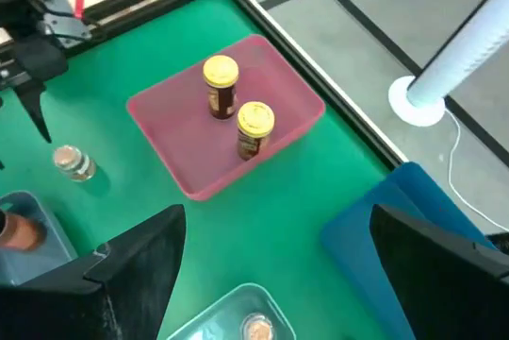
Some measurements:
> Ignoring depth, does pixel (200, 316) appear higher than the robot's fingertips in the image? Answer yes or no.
No.
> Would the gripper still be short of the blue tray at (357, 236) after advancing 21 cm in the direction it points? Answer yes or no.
yes
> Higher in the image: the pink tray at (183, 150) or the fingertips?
In the image, the pink tray at (183, 150) appears higher than the fingertips.
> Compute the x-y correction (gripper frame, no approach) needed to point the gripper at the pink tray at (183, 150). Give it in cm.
Move 13.2 cm left and 9.5 cm down.
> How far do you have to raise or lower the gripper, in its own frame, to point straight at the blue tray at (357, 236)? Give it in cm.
It's 20.9 cm down.
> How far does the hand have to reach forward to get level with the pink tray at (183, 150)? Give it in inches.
Roughly 15.3 in ahead of the tips.
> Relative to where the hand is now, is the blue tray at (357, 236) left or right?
My answer: right.
